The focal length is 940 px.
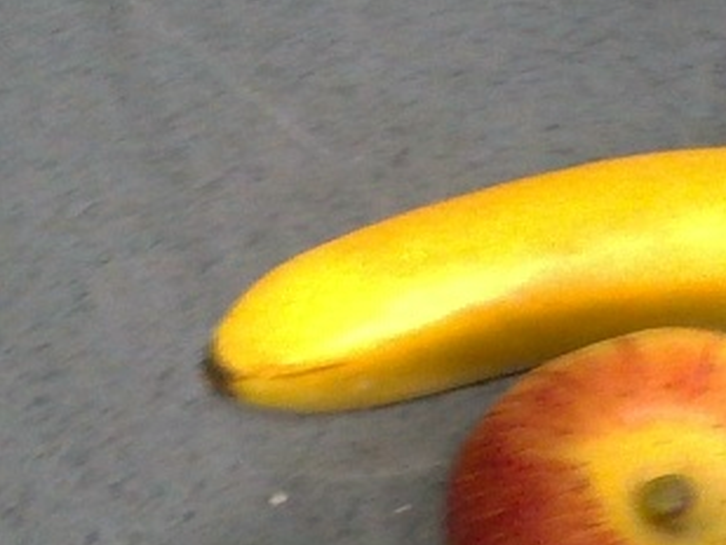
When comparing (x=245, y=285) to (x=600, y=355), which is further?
(x=245, y=285)

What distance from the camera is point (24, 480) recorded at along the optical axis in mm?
214

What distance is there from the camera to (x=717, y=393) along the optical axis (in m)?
0.139

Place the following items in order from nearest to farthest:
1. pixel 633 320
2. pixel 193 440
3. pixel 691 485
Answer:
pixel 691 485 < pixel 633 320 < pixel 193 440

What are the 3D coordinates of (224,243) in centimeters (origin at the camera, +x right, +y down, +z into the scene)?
(-3.8, -0.8, 25.3)

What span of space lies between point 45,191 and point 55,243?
0.070ft

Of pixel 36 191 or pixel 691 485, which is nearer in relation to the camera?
pixel 691 485

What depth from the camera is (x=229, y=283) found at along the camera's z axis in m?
0.244

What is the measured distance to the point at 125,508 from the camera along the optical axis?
0.679ft

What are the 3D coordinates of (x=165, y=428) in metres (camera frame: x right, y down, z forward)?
(-0.047, 0.037, 0.219)

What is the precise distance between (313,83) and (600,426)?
0.175m

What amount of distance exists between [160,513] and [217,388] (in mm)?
34

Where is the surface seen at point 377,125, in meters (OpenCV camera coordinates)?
(0.003, -0.041, 0.274)

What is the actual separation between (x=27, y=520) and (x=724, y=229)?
0.532ft

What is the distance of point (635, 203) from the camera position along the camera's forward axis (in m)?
0.194

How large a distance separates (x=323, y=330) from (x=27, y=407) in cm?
8.5

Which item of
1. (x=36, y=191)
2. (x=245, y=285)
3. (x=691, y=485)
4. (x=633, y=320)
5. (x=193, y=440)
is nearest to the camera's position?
(x=691, y=485)

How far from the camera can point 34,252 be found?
25.8 centimetres

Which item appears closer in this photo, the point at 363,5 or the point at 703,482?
the point at 703,482

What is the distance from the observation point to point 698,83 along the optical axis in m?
0.270

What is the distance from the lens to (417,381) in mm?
200

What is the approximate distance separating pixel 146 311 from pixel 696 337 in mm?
142

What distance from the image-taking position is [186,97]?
0.290 meters
